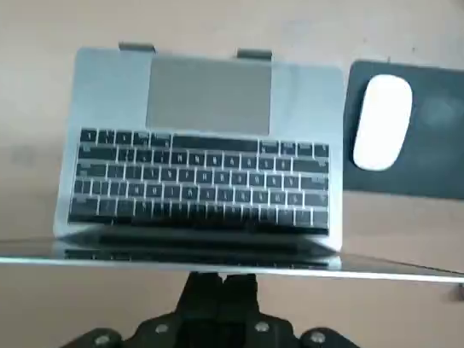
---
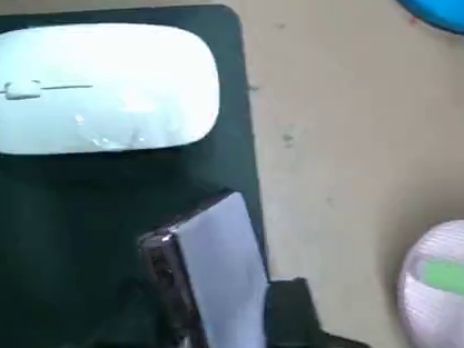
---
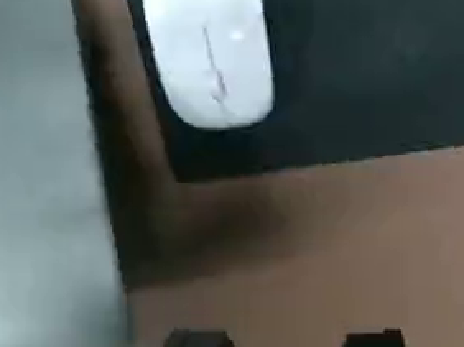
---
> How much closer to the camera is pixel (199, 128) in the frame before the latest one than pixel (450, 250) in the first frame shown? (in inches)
9.4
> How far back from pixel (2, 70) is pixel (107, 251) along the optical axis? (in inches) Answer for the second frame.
1.1
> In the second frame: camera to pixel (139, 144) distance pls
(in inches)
7.6
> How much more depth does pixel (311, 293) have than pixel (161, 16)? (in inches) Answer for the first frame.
2.4
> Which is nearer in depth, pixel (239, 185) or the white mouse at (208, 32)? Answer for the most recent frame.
white mouse at (208, 32)
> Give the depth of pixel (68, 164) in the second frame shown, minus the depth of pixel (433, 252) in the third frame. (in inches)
-6.2
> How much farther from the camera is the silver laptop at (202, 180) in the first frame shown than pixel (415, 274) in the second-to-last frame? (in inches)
5.1
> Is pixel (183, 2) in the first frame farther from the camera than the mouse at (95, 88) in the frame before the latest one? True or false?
True.
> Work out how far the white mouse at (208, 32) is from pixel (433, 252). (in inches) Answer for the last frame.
7.2
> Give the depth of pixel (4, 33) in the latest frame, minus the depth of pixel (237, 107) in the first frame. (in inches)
-2.1
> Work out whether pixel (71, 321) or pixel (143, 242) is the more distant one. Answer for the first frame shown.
pixel (71, 321)
